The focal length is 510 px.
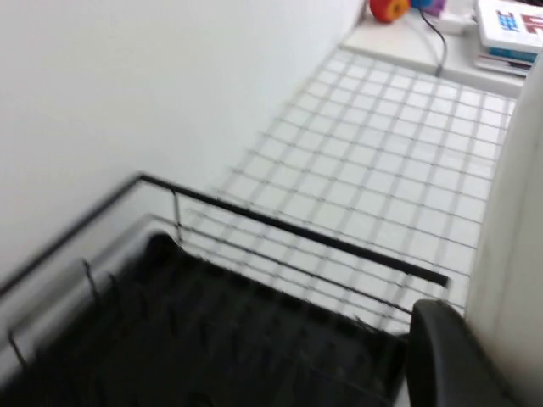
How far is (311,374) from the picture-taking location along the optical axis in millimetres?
478

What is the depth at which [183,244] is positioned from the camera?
1.965ft

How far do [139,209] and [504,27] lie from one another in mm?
742

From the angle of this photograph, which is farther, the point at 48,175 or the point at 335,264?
the point at 335,264

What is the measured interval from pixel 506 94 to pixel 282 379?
2.276 ft

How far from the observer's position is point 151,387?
1.508ft

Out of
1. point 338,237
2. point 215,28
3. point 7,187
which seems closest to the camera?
point 7,187

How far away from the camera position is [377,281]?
58.3 cm

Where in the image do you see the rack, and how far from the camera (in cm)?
(170, 339), 49.8 cm

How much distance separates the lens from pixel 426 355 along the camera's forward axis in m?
0.10

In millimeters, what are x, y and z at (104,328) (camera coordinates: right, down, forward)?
(-162, 116, 500)

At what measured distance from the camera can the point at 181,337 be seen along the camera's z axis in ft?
1.64

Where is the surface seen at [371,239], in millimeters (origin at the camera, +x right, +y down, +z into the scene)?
(120, 39, 633)

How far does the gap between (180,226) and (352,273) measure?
209 mm

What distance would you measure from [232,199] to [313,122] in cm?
23.4

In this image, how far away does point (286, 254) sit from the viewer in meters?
0.60

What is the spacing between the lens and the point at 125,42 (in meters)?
0.41

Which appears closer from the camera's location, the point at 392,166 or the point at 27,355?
the point at 27,355
